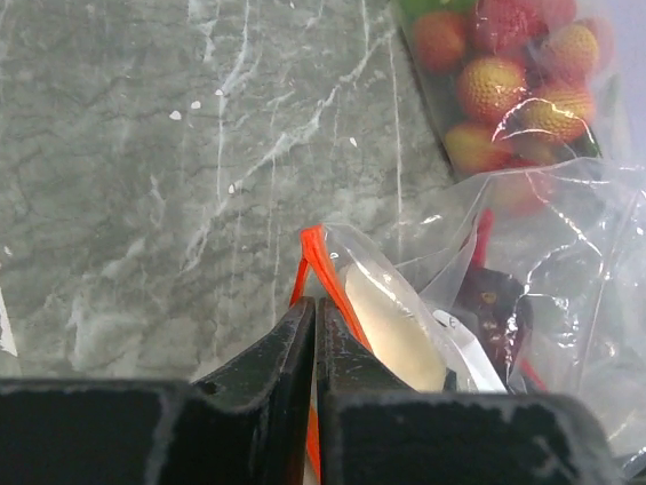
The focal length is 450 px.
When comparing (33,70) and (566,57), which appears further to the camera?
(566,57)

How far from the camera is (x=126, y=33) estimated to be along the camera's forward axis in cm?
17.2

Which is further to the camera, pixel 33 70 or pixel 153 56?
pixel 153 56

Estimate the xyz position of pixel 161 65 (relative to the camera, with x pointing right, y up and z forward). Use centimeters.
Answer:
(-6.3, 6.9, 17.8)

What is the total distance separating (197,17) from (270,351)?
158 millimetres

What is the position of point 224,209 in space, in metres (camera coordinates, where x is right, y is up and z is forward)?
(-0.039, 0.013, 0.181)

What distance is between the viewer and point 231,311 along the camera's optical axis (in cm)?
17.2

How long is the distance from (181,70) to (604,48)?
0.771 feet

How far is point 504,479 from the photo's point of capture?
33 millimetres

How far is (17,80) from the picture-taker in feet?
0.480

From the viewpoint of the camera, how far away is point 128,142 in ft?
0.537

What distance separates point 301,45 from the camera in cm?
22.7

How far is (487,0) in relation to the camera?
240 mm

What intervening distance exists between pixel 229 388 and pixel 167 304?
90 mm

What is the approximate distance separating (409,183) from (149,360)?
167 mm

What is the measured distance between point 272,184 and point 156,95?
0.189 ft

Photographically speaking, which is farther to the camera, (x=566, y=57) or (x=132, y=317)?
(x=566, y=57)

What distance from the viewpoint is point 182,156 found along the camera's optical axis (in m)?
0.175

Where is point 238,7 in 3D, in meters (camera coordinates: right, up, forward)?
(-0.039, 0.108, 0.208)

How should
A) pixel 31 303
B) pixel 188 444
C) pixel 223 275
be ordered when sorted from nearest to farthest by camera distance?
pixel 188 444 < pixel 31 303 < pixel 223 275

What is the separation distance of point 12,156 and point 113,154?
0.030m

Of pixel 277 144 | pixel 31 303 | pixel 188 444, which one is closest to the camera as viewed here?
pixel 188 444

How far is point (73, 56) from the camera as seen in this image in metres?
0.159
